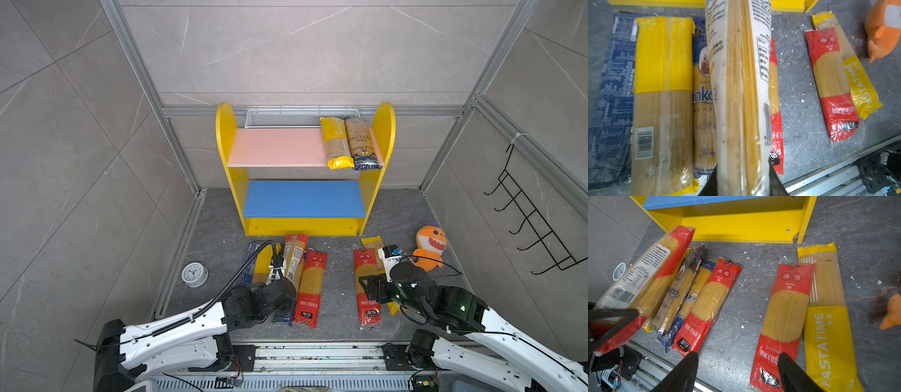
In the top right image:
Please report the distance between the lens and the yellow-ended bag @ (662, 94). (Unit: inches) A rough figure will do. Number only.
6
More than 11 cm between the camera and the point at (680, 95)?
Yes
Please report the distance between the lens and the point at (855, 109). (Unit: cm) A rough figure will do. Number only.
27
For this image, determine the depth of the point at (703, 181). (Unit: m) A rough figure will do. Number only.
0.20
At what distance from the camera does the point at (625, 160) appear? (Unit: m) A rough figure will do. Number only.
0.15
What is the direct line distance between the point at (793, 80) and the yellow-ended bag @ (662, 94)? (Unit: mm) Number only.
285
